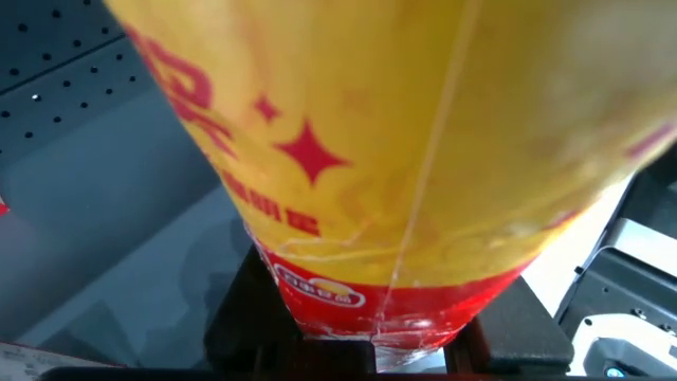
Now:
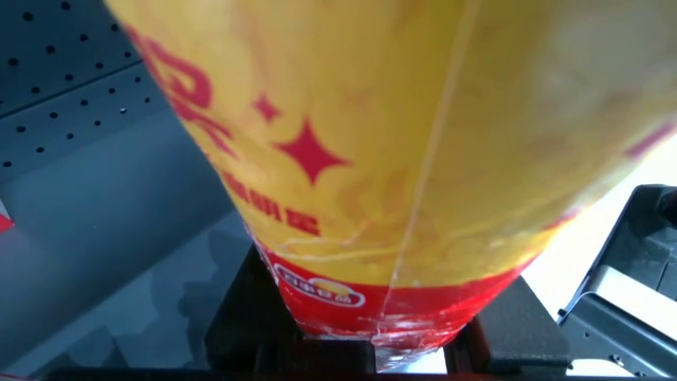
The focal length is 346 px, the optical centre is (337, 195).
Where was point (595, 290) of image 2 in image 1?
[613, 244]
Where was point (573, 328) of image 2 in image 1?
[592, 285]
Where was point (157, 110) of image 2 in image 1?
[144, 90]
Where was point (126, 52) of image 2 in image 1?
[103, 28]
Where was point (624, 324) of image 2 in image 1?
[646, 277]
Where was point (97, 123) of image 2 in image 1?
[84, 105]
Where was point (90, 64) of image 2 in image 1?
[67, 41]
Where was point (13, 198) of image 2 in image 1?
[6, 184]
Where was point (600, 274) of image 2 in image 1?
[618, 227]
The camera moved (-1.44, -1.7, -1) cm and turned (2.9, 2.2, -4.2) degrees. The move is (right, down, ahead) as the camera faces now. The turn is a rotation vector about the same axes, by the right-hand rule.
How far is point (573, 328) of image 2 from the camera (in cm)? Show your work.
In image 1: (592, 285)
Lens distortion: small
With the camera's turn undone = (592, 285) rotated by (-2.9, -2.2, 4.2) degrees = (568, 319)
Disparity in y = 319 - 328 = -9 px, too small to triangulate
Estimated depth ≈ 47.5 cm
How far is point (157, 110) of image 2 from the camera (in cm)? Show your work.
In image 1: (144, 90)
Lens distortion: small
With the camera's turn undone = (144, 90) rotated by (-2.9, -2.2, 4.2) degrees = (137, 92)
Disparity in x = 137 - 157 = -20 px
Pixels from centre = 137 - 337 = -200 px
Depth = (focal length * move right - pixels from centre * move ahead) / disparity = (346 * (-1.44) - (-200) * (-1)) / (-20) = (-498.24 - 200) / (-20) = -698.24 / (-20) = 34.9 cm
